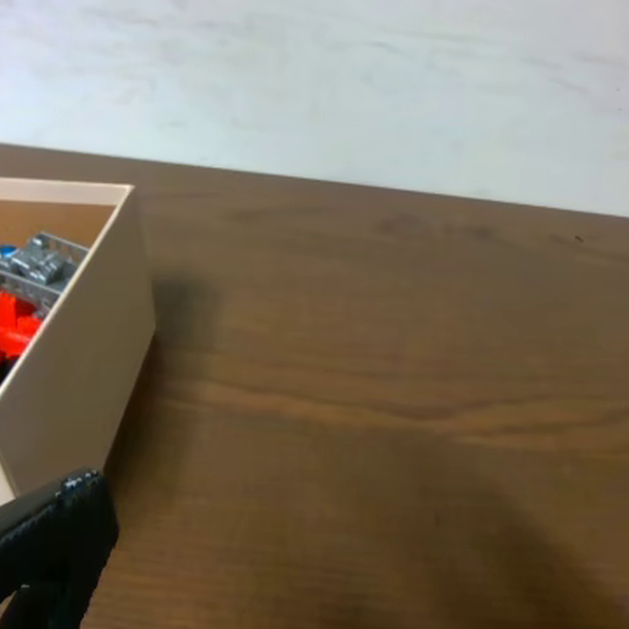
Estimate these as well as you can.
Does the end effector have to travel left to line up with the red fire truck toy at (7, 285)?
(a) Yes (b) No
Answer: a
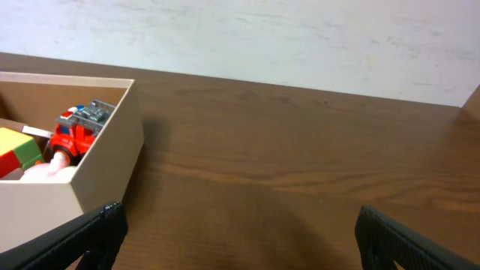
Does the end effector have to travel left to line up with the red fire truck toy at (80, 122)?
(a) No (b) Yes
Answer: b
